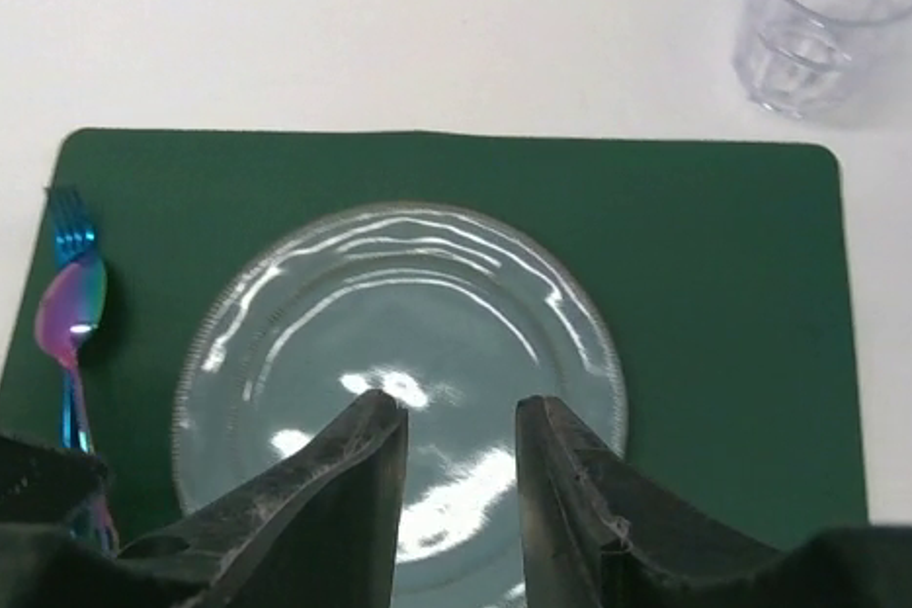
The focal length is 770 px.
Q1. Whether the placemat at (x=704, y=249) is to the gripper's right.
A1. Yep

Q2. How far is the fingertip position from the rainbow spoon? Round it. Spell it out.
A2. Thirty-three centimetres

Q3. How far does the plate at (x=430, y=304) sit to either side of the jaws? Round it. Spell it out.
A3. Left by two centimetres

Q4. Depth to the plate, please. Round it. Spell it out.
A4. Forty centimetres

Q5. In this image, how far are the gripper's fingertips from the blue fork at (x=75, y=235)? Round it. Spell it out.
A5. Thirty-six centimetres

